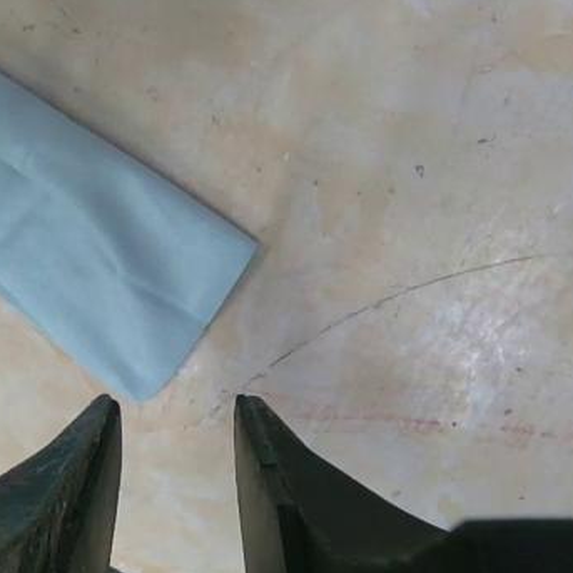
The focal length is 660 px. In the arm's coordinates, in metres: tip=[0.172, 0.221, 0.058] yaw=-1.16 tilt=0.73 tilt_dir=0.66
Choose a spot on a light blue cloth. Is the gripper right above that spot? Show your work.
Light blue cloth: at (121, 266)
Going straight down, the gripper lands at: (218, 357)
Gap right in the picture ≈ -0.030 m
Gap up in the picture ≈ 0.027 m
Picture right, in the arm's axes = (cos(yaw), sin(yaw)) = (cos(-1.16), sin(-1.16)) = (0.399, -0.917)
Picture up, in the arm's axes = (-sin(yaw), cos(yaw)) = (0.917, 0.399)
Move = gap right * picture right + gap up * picture up = -0.030 * (0.399, -0.917) + 0.027 * (0.917, 0.399) = (0.013, 0.038) m
New position = tip + move = (0.172, 0.221) + (0.013, 0.038) = (0.185, 0.259) m
Distance to move = sqrt(0.013^2 + 0.038^2) = 0.040 m
Lined up (within 0.02 m)? 0.040 >= 0.02, so no
